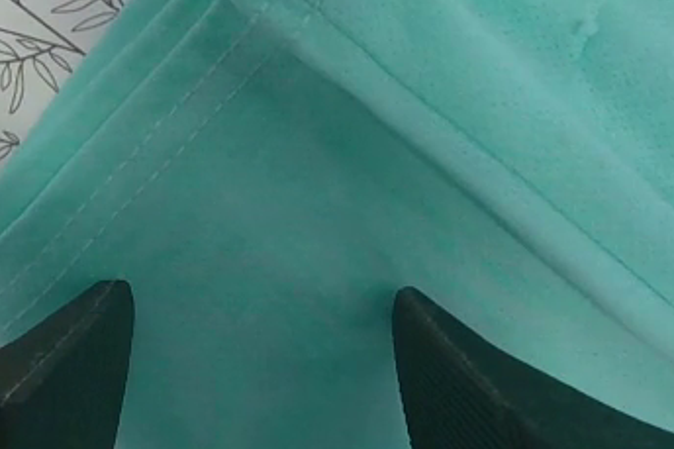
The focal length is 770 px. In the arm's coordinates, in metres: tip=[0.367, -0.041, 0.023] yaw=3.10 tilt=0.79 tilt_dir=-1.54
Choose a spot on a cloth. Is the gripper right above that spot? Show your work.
Cloth: pixel (541, 61)
Going straight down, the gripper lands at: (258, 296)
Offset right in the picture ≈ 0.053 m
Offset up in the picture ≈ 0.046 m
Picture right, in the arm's axes = (cos(yaw), sin(yaw)) = (cos(3.10), sin(3.10)) = (-0.999, 0.042)
Picture up, in the arm's axes = (-sin(yaw), cos(yaw)) = (-0.042, -0.999)
Move = offset right × picture right + offset up × picture up = 0.053 × (-0.999, 0.042) + 0.046 × (-0.042, -0.999) = (-0.055, -0.044) m
Goal = tip + move = (0.367, -0.041) + (-0.055, -0.044) = (0.312, -0.085) m
Distance to move = √((-0.055)² + (-0.044)²) = 0.070 m
Lined up (within 0.02 m)? 0.070 ≥ 0.02, so no
